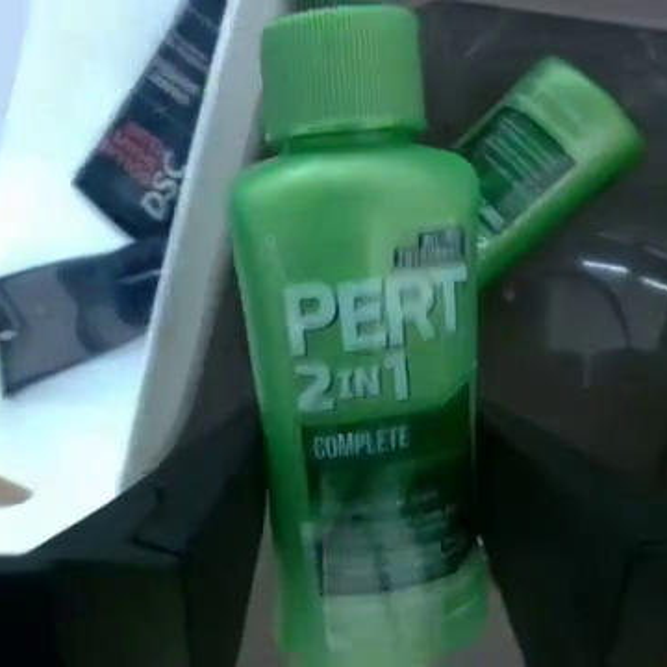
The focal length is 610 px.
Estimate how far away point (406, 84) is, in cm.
8.2
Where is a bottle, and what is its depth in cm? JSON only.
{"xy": [352, 210], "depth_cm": 7.6}
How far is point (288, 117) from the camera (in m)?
0.082
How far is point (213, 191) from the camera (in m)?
0.142
